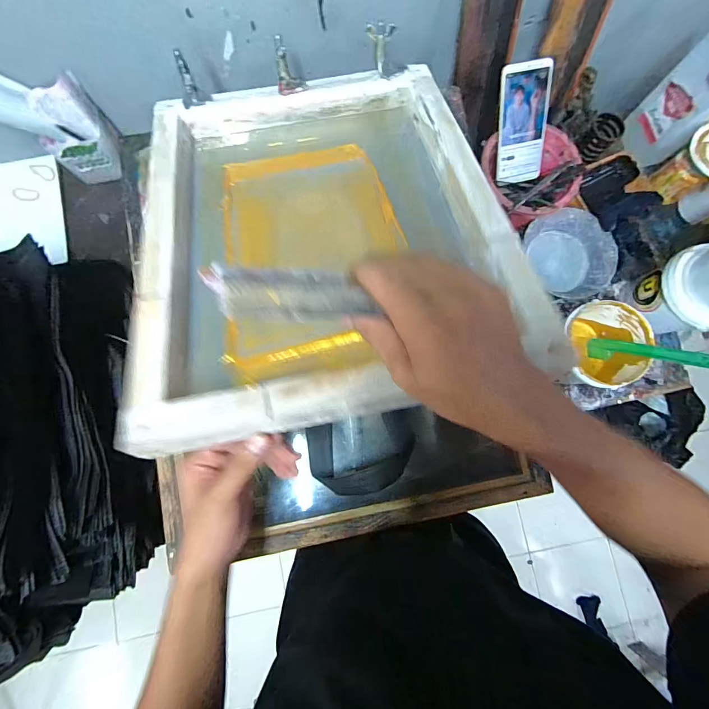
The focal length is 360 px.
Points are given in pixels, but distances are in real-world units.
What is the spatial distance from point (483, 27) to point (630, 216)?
0.39m

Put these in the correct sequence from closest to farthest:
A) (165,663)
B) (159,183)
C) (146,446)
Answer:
(146,446), (165,663), (159,183)

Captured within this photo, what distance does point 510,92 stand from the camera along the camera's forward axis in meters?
0.53

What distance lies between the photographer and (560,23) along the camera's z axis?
53.6 centimetres

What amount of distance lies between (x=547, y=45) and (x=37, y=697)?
2.22 m

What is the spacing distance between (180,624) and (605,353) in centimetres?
66.0

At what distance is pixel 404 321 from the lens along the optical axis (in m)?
0.20

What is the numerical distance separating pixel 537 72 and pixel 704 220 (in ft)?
1.38

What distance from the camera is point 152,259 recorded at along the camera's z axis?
349 mm

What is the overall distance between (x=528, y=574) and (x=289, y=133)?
1555mm

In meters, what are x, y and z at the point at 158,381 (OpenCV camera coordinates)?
(-0.158, 0.021, 0.291)

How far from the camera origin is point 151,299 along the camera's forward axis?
12.79 inches

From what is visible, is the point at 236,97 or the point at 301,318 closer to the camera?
the point at 301,318

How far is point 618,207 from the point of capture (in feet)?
1.99

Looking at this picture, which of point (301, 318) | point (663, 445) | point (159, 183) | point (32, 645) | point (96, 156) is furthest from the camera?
point (663, 445)

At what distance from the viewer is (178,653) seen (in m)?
0.30

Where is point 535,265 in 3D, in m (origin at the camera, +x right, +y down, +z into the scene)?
(0.339, -0.167, 0.676)

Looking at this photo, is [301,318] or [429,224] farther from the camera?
[429,224]

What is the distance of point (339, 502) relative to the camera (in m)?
0.46

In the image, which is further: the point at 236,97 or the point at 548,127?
the point at 548,127

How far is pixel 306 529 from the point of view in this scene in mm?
462

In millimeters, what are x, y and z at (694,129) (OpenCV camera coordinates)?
(561, -371, 595)

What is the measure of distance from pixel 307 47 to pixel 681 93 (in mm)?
612
